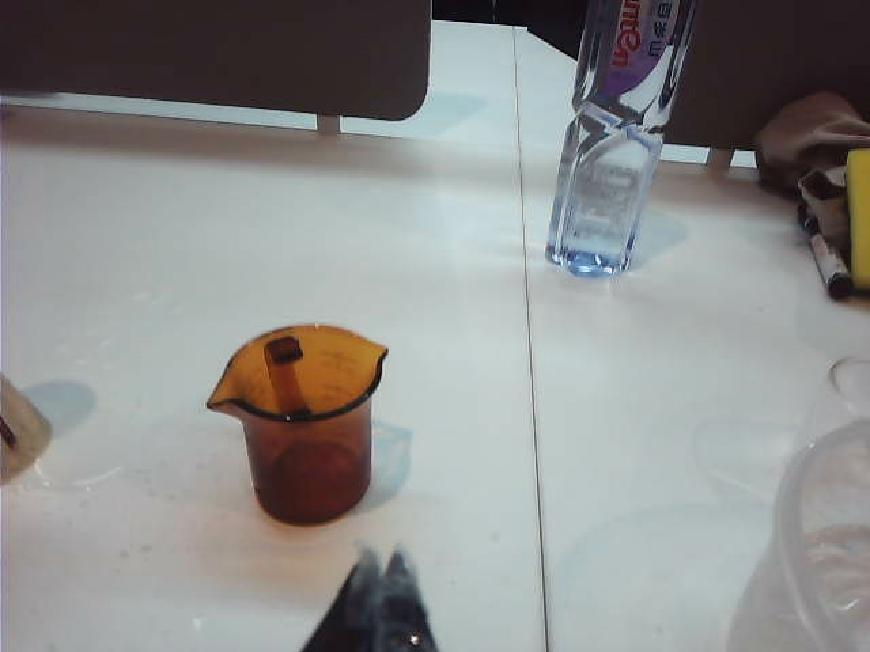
The cup width, in centimeters? Tell me briefly. The span of the cup from edge to edge is 5.7 centimeters.
Can you tell how far the cup is from the camera, in centimeters? Tell me briefly. The cup is at a depth of 21.6 centimeters.
What does the cup measure lengthwise, in centimeters? Tell me briefly. Based on the photo, the length of the cup is estimated at 8.0 centimeters.
